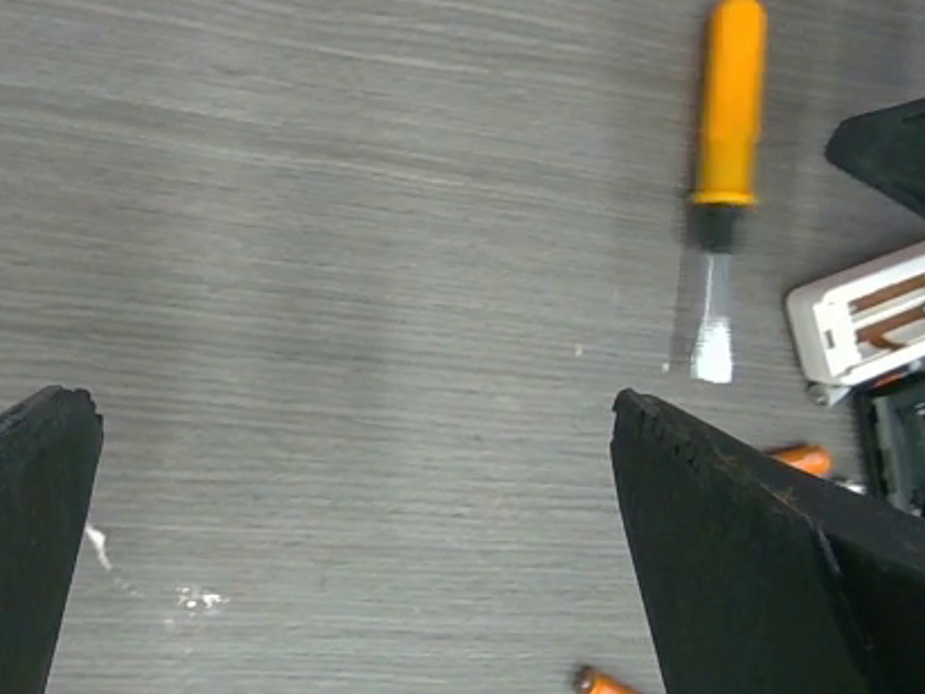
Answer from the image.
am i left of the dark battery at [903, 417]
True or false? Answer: True
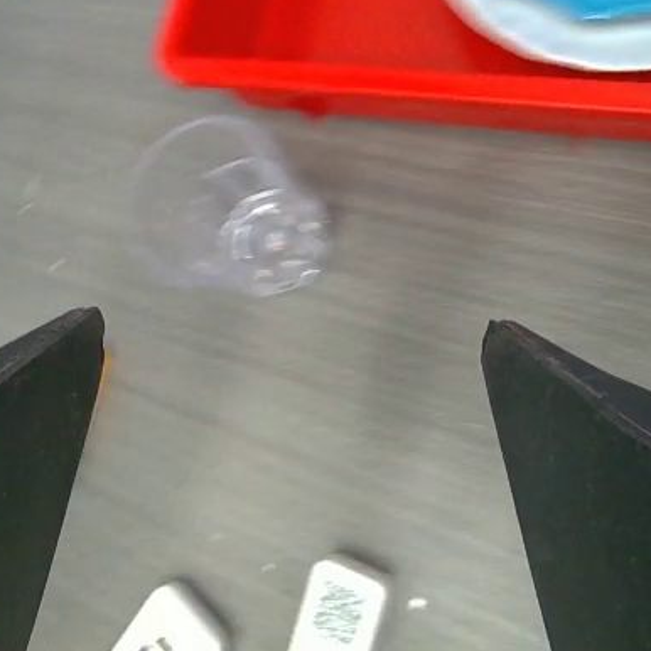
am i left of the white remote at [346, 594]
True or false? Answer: True
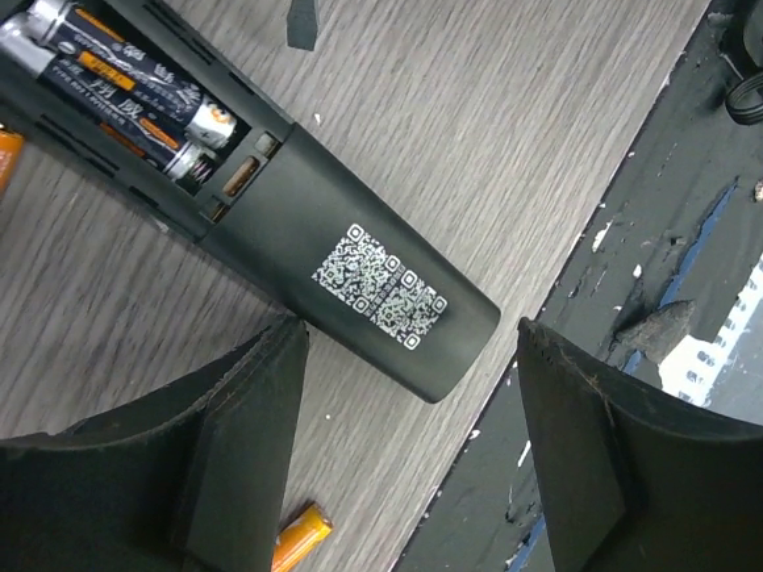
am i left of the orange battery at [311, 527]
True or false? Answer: False
